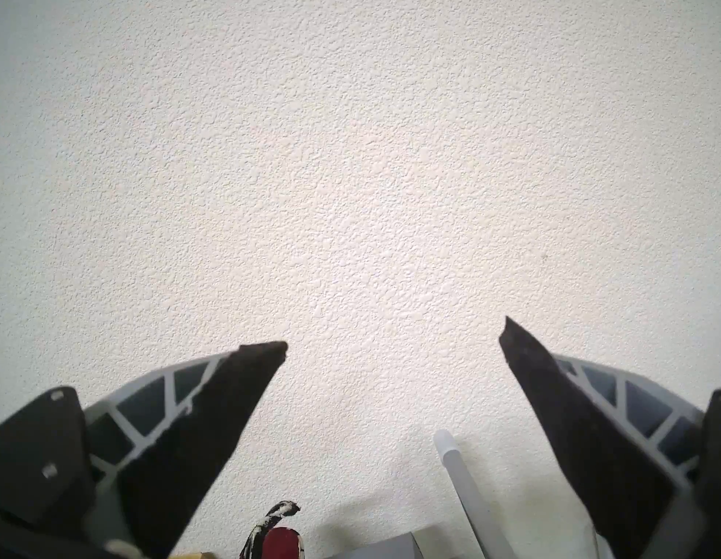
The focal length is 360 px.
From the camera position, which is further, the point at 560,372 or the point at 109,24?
the point at 109,24

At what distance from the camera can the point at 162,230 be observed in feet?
0.914

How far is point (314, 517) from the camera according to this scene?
1.075 feet

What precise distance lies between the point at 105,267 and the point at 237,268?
11.1 centimetres

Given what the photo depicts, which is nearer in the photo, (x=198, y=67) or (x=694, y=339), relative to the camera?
(x=198, y=67)

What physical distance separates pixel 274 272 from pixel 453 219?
0.500 feet

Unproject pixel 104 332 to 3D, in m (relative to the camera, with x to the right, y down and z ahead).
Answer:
(-0.216, 0.047, 0.290)

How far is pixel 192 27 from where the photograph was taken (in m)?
0.252

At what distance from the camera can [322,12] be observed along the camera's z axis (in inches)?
10.04

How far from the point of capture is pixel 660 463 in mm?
51

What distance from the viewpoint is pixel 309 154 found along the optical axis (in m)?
0.274

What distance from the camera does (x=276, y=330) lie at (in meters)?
0.296

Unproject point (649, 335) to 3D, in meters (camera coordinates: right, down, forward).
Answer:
(0.291, 0.061, 0.316)

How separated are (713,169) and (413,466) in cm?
43.3

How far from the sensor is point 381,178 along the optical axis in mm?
280

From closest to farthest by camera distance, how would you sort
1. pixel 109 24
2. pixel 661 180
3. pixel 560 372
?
pixel 560 372
pixel 109 24
pixel 661 180

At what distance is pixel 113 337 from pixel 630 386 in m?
0.348

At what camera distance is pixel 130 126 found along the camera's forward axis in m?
0.263

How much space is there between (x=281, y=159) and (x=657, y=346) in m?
0.405

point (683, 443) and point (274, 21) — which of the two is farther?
point (274, 21)

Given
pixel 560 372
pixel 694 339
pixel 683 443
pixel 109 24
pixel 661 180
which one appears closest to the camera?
pixel 683 443

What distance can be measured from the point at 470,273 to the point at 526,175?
9.8cm

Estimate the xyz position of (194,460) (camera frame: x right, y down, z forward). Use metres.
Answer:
(-0.037, 0.040, 0.078)
